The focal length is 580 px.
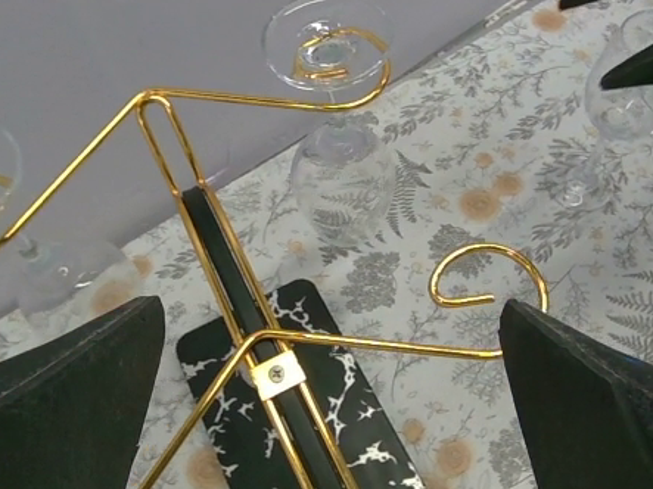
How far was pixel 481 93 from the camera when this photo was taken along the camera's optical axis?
2.174ft

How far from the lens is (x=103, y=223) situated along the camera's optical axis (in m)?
0.579

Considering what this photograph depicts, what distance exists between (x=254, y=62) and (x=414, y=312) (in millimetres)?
281

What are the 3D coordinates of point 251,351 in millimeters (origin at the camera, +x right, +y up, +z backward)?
(-32, -46, -249)

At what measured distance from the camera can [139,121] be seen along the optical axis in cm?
30.6

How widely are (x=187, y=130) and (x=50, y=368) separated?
491 millimetres

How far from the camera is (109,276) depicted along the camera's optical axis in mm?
584

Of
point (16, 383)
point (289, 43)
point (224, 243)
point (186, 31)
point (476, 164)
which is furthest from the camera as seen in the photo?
point (476, 164)

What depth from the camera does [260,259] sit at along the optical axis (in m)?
0.580

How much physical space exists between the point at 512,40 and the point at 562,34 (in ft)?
0.204

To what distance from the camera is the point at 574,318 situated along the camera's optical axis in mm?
528

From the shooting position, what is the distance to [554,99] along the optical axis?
65.1 centimetres

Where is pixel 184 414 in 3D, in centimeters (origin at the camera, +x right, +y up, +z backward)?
(-12.5, -15.0, -51.2)

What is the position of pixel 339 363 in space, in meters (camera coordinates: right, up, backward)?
(0.012, -0.103, -0.505)

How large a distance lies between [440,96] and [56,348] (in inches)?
24.30

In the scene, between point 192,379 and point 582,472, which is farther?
point 192,379

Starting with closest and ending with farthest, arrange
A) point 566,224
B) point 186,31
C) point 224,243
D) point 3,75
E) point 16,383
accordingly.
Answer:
1. point 16,383
2. point 224,243
3. point 3,75
4. point 186,31
5. point 566,224

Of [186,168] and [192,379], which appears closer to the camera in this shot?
[192,379]

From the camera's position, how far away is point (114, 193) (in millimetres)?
560

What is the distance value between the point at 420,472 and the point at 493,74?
452mm

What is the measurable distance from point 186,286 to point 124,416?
1.502 feet

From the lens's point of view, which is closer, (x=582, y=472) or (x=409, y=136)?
(x=582, y=472)

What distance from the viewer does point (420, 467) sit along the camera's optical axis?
478 millimetres
